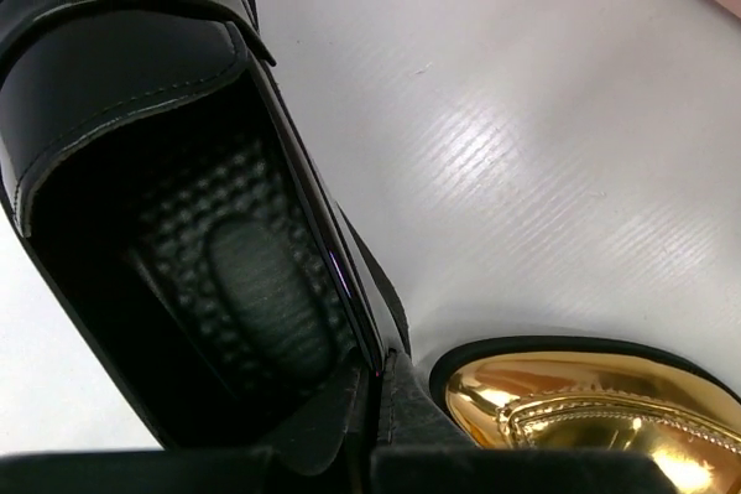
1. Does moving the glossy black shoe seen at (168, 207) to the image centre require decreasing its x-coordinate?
No.
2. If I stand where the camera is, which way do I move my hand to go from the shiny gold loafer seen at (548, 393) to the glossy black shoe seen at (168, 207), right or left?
Left.
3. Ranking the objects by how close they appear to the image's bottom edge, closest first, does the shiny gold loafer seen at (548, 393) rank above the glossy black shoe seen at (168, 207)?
Yes.
